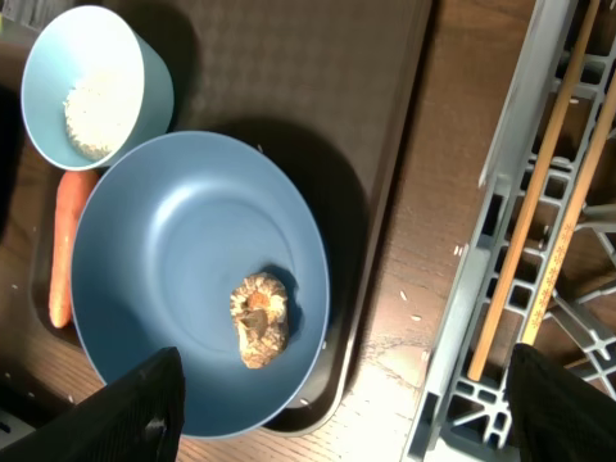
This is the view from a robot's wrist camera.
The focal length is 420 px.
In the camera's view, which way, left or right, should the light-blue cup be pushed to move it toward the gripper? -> right
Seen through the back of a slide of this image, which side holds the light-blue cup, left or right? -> right
